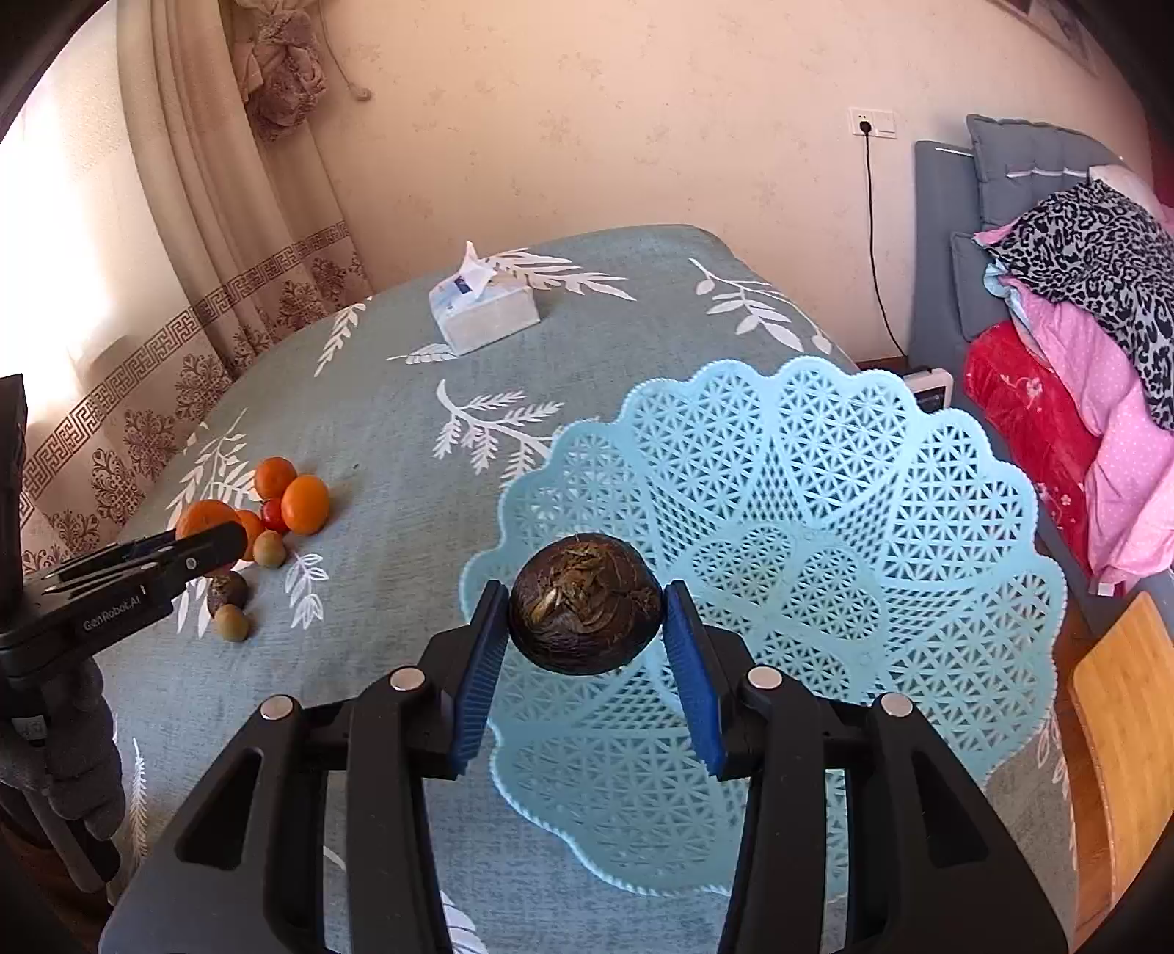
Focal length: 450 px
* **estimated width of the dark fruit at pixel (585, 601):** 4.0 centimeters
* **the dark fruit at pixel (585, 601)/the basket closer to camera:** the dark fruit
